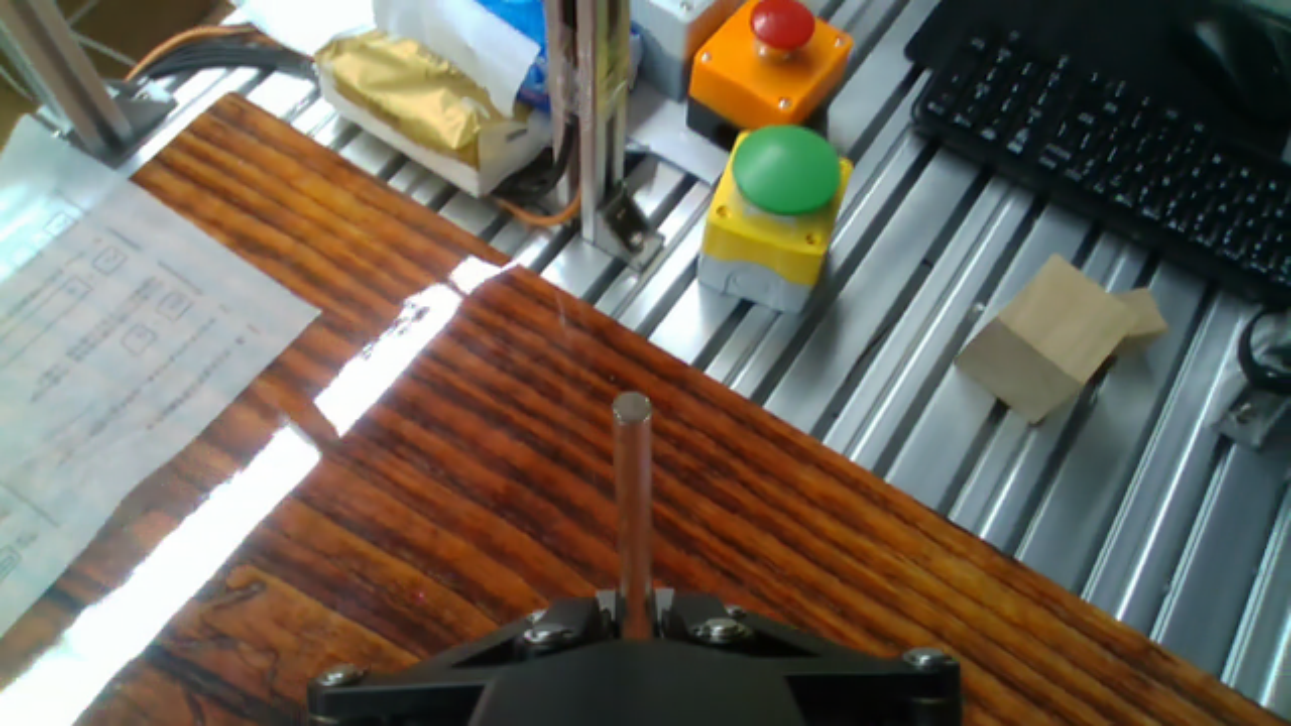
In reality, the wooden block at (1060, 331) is 5.4 cm wide.
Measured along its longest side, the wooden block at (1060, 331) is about 8.0 cm.
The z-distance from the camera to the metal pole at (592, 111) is 47.2 cm.
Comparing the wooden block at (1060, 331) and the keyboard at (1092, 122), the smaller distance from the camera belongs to the wooden block.
